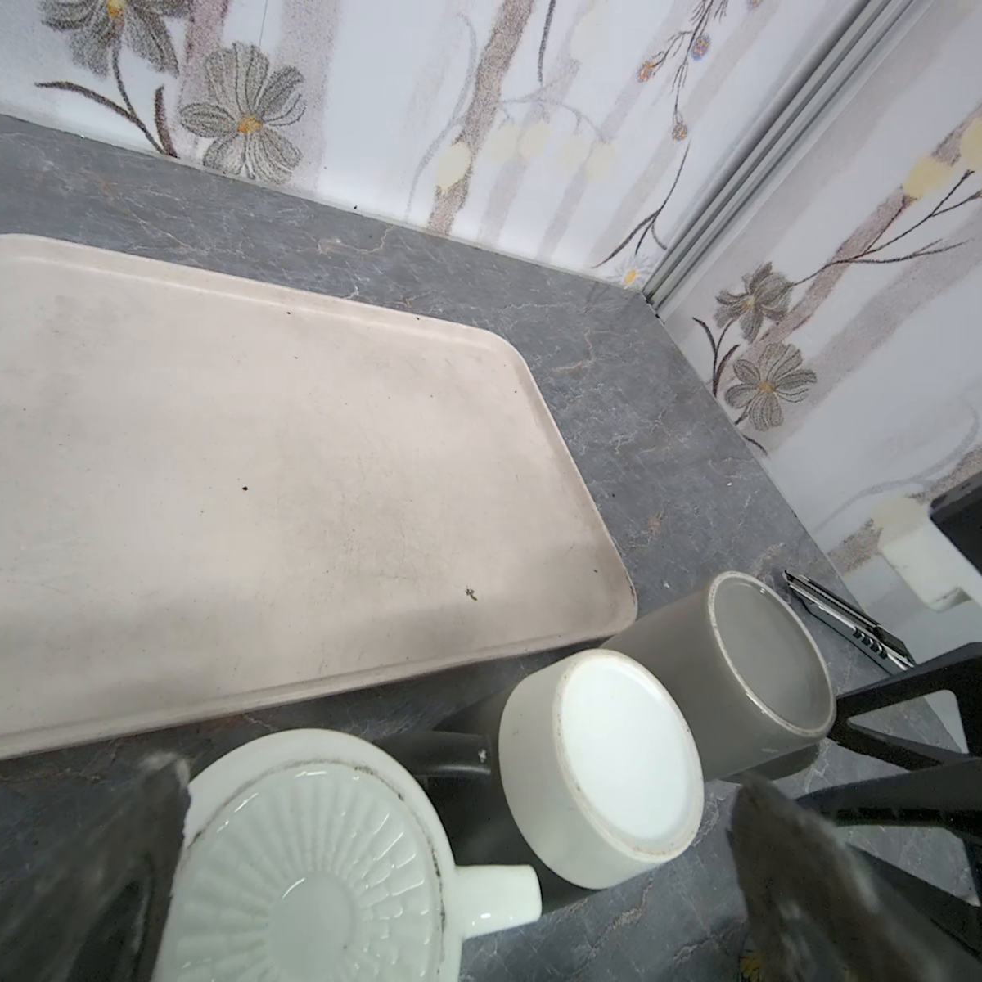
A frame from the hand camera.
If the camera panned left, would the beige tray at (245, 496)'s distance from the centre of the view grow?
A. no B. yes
A.
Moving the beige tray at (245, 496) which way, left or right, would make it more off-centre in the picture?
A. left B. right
A.
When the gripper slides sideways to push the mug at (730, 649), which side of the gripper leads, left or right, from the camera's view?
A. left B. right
B.
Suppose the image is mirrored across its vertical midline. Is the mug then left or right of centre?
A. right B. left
B.
